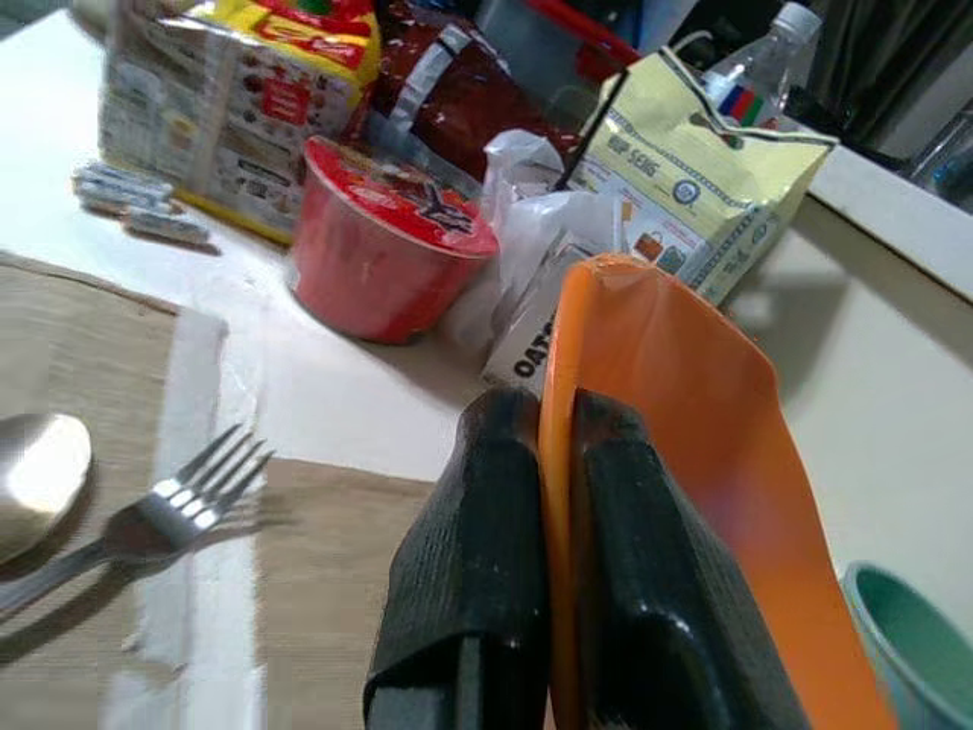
Question: Say how far the fork at [154, 519] is from the red cup at [388, 245]. In inches, please. Number only.
Answer: 6.6

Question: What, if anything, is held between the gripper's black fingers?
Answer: The gripper is holding the edge of a smooth, orange, curved object.

Question: For a 8in opening, is the red cup at [388, 245] narrow enough?
Answer: yes

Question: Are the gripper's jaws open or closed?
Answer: The gripper's jaws are closed.

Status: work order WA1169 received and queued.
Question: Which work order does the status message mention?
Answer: The status message mentions work order WA1169.

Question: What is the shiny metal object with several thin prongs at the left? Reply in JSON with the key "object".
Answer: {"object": "fork"}

Question: closer to camera: the fork at [154, 519] or the red cup at [388, 245]?
Answer: fork

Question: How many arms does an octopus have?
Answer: An octopus has eight arms.

